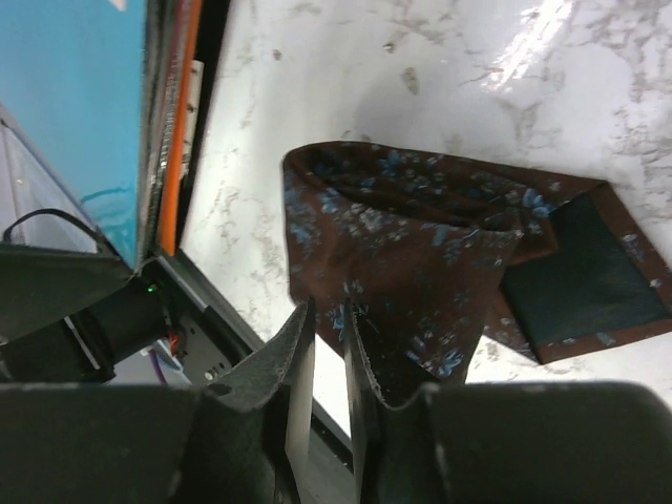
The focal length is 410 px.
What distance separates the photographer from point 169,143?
0.247 metres

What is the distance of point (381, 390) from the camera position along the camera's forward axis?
0.073 m

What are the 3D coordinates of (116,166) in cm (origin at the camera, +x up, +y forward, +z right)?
(5.7, 26.7, -14.3)

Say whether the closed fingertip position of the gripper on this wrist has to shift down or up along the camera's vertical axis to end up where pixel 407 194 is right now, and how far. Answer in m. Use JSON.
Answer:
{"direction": "up", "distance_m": 0.044}

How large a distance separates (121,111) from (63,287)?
0.410ft

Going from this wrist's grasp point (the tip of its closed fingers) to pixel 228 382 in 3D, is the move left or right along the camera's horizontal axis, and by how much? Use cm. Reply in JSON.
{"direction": "left", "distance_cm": 1.8}

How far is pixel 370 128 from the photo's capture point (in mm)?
186

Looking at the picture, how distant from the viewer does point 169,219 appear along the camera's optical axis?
297 mm

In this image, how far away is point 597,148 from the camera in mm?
136

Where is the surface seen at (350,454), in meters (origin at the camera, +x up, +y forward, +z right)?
(-0.148, 0.300, 0.012)

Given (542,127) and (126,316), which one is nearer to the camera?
(542,127)

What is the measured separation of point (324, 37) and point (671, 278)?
0.163 m

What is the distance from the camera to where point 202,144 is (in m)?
0.264

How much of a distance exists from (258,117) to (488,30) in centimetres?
12.7

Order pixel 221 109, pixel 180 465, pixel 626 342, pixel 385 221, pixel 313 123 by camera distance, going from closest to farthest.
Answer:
1. pixel 180 465
2. pixel 385 221
3. pixel 626 342
4. pixel 313 123
5. pixel 221 109

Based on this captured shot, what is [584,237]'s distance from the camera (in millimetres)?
144

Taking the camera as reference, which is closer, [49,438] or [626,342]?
[49,438]

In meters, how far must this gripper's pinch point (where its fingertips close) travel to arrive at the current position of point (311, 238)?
0.027

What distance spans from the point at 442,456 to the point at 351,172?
0.490 ft

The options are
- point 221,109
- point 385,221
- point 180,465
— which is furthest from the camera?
point 221,109

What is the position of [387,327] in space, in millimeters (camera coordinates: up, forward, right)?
(-24, 134, 17)

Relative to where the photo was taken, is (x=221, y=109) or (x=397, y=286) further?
(x=221, y=109)

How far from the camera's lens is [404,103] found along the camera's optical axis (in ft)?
0.561

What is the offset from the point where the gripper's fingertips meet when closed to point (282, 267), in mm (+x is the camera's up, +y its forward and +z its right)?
(12, 113, -31)

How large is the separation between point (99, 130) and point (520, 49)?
0.248 m

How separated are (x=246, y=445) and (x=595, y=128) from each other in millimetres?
145

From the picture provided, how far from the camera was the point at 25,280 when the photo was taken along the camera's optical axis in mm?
144
